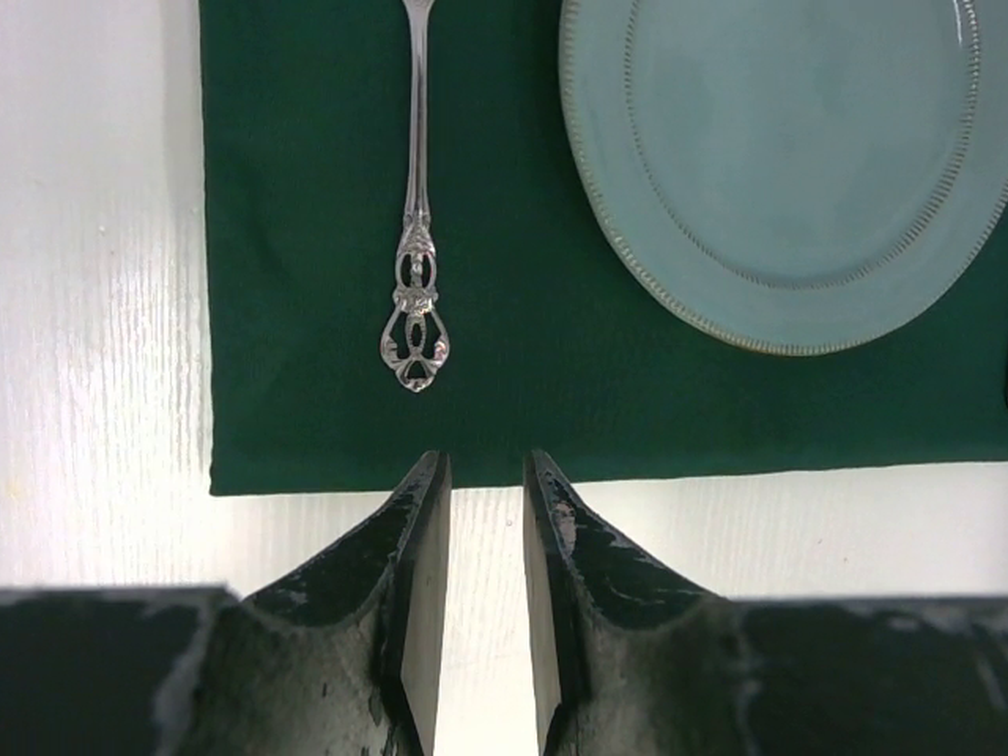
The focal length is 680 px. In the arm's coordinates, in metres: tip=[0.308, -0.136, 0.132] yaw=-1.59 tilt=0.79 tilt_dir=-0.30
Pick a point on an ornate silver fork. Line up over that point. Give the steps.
Ornate silver fork: at (416, 366)
Where the gripper would land: (408, 393)
Error right in the picture ≈ 0.004 m
Error up in the picture ≈ 0.011 m
Picture right, in the arm's axes = (cos(yaw), sin(yaw)) = (cos(-1.59), sin(-1.59)) = (-0.019, -1.000)
Picture up, in the arm's axes = (-sin(yaw), cos(yaw)) = (1.000, -0.019)
Move = error right × picture right + error up × picture up = 0.004 × (-0.019, -1.000) + 0.011 × (1.000, -0.019) = (0.011, -0.004) m
Target = tip + move = (0.308, -0.136) + (0.011, -0.004) = (0.319, -0.140) m
Length of the move = √(0.011² + (-0.004)²) = 0.012 m
Lined up to begin with (within 0.02 m)? 0.012 < 0.02, so yes
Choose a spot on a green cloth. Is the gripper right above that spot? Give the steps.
Green cloth: at (578, 377)
Where the gripper would land: (408, 393)
Error right in the picture ≈ 0.070 m
Error up in the picture ≈ 0.003 m
Picture right, in the arm's axes = (cos(yaw), sin(yaw)) = (cos(-1.59), sin(-1.59)) = (-0.019, -1.000)
Picture up, in the arm's axes = (-sin(yaw), cos(yaw)) = (1.000, -0.019)
Move = error right × picture right + error up × picture up = 0.070 × (-0.019, -1.000) + 0.003 × (1.000, -0.019) = (0.002, -0.070) m
Target = tip + move = (0.308, -0.136) + (0.002, -0.070) = (0.310, -0.206) m
Length of the move = √(0.002² + (-0.070)²) = 0.070 m
Lined up (within 0.02 m)? 0.070 ≥ 0.02, so no
